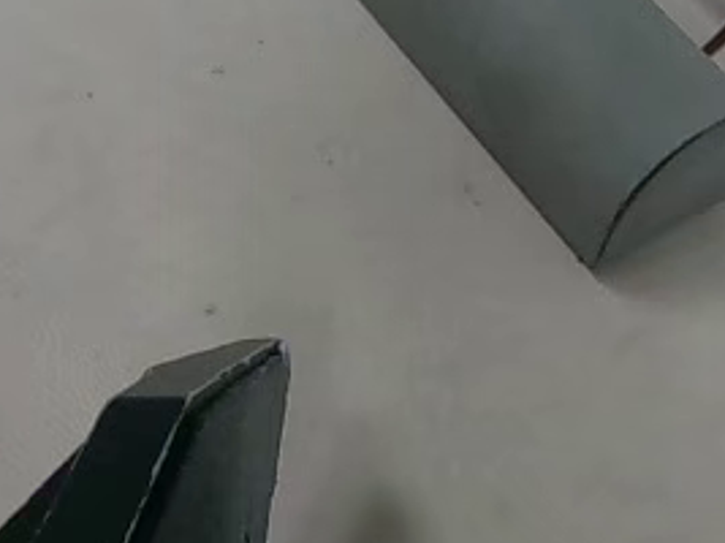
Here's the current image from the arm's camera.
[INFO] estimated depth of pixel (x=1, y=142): 14.1 centimeters.
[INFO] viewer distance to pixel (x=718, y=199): 15.5 centimeters.
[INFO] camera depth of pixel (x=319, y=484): 12.2 centimeters.
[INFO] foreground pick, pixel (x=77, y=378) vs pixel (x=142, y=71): Pixel (x=77, y=378).
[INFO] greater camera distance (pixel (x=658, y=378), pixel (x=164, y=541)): Pixel (x=658, y=378).
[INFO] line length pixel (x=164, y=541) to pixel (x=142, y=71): 9.5 centimeters.
